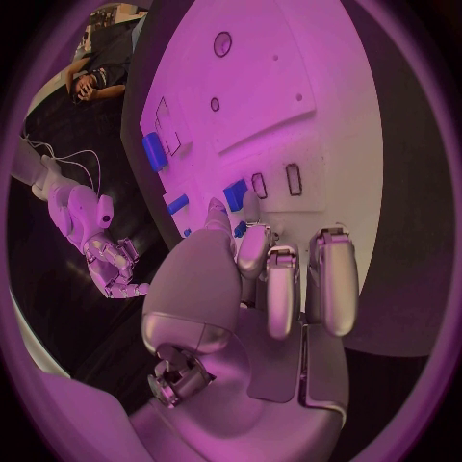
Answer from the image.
Please work out how wide the blue block located at (235, 192) is.
Answer:
1.8 centimeters
